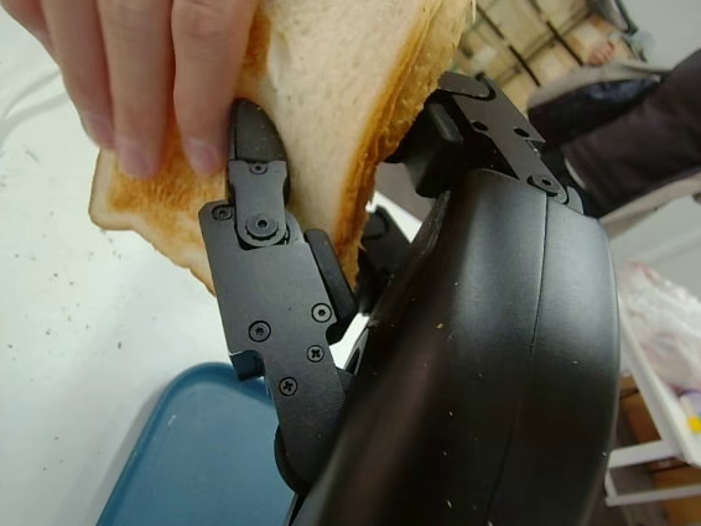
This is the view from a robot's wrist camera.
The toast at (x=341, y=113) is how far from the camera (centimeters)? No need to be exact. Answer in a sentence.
The camera is separated from the toast at (x=341, y=113) by 9 cm.
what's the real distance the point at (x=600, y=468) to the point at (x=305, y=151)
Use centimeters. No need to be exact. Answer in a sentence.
The Euclidean distance from the point at (x=600, y=468) to the point at (x=305, y=151) measures 9 cm.
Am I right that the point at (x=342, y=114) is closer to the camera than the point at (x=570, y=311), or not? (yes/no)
No
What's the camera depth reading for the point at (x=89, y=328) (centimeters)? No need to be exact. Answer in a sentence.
The point at (x=89, y=328) is at a depth of 21 cm.
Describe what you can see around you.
A person's hand is holding sliced, toasted bread between the fingers of my black gripper. Below it is a white surface with crumbs and a blue tray. In the background there are someone's legs, a white rack and a clear plastic bag.
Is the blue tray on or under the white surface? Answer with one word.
On
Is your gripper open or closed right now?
Partly open, around some bread
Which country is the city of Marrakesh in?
Morocco
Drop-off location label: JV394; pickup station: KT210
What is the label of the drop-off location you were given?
The drop-off location label is JV394.
